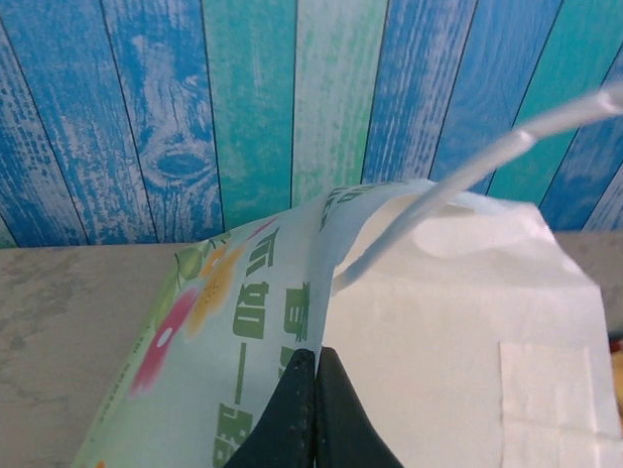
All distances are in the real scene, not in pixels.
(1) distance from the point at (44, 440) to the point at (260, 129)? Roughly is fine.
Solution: Roughly 15 inches in a straight line.
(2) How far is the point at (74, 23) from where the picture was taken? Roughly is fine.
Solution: The depth is 15 inches.
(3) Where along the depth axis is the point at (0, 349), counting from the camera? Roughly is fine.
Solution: 16 inches or so.
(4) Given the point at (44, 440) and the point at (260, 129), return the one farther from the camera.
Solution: The point at (260, 129) is deeper.
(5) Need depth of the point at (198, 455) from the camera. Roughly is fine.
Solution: Its depth is about 4 inches.
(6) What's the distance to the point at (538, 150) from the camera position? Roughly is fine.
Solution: Roughly 21 inches from the viewpoint.
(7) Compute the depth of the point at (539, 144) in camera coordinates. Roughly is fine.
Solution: The point at (539, 144) sits about 21 inches away.
